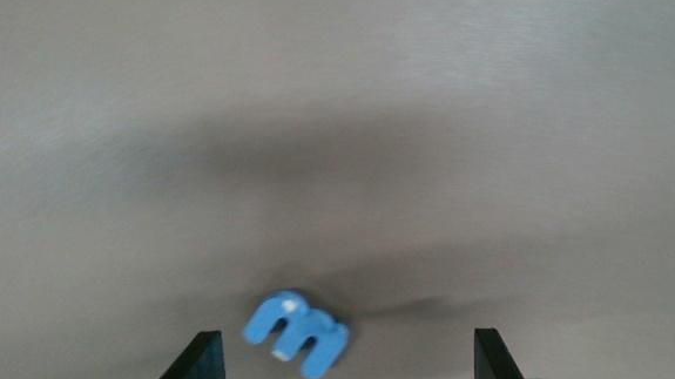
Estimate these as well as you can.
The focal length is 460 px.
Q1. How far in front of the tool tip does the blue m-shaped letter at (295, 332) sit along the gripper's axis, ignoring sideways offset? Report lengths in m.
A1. 0.014 m

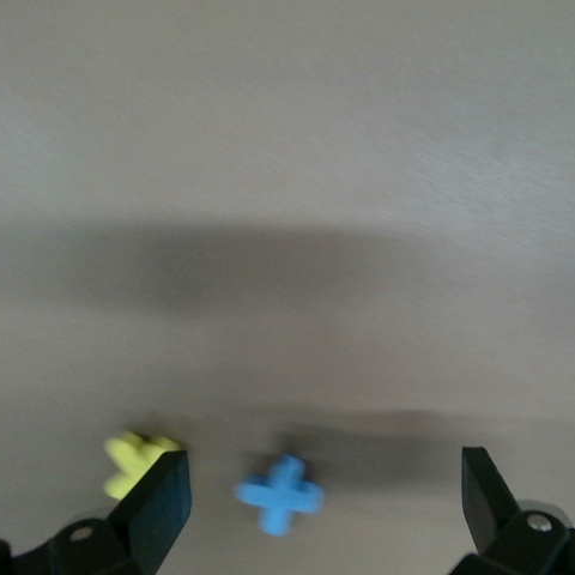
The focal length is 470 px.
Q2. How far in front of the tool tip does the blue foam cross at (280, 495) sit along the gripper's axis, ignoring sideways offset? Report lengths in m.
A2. 0.010 m

